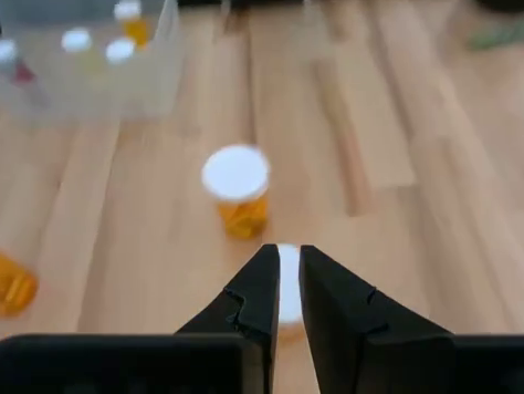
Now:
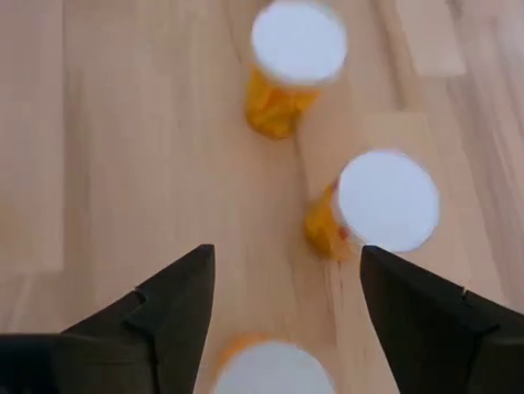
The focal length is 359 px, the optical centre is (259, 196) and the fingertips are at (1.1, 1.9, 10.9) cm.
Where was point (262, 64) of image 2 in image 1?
[209, 191]
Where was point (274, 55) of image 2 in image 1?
[217, 183]
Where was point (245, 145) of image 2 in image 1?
[221, 245]
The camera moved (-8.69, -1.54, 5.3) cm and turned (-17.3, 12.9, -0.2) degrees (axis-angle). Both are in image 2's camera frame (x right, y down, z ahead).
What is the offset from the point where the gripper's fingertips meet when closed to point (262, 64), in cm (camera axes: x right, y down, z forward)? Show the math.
In image 1: (209, 191)
Lens distortion: small
Without the rotation = (209, 191) rotated by (17.3, -12.9, 0.2) degrees = (117, 74)
Shift in x = 117 - 262 = -145 px
Pixels from centre = 117 - 259 = -142 px
Depth = (focal length * move right - pixels from centre * move ahead) / shift = (359 * (-8.69) - (-142) * 5.3) / (-145) = (-3119.71 - (-752.6)) / (-145) = -2367.11 / (-145) = 16.3 cm
Right of the camera = (x - centre x) * depth / focal length = (262 - 259) * 16.3 / 359 = 0.1 cm
Down from the camera = (y - centre y) * depth / focal length = (64 - 196) * 16.3 / 359 = -6.0 cm
From the fingertips = (right, down, depth) - fingertips = (0.1, -6.0, 16.3) - (1.1, 1.9, 10.9) = (-1.0, -7.9, 5.4) cm
Is that point where the fingertips would close? no
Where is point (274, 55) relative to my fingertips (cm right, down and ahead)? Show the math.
In image 1: (217, 183)
Lens distortion: small
Without the rotation = (217, 183) rotated by (17.3, -12.9, 0.2) degrees = (126, 65)
Shift in x = 126 - 274 = -148 px
Pixels from centre = 126 - 259 = -133 px
Depth = (focal length * move right - pixels from centre * move ahead) / shift = (359 * (-8.69) - (-133) * 5.3) / (-148) = (-3119.71 - (-704.9)) / (-148) = -2414.81 / (-148) = 16.3 cm
Right of the camera = (x - centre x) * depth / focal length = (274 - 259) * 16.3 / 359 = 0.7 cm
Down from the camera = (y - centre y) * depth / focal length = (55 - 196) * 16.3 / 359 = -6.4 cm
From the fingertips = (right, down, depth) - fingertips = (0.7, -6.4, 16.3) - (1.1, 1.9, 10.9) = (-0.4, -8.3, 5.4) cm
Is that point where the fingertips would close? no
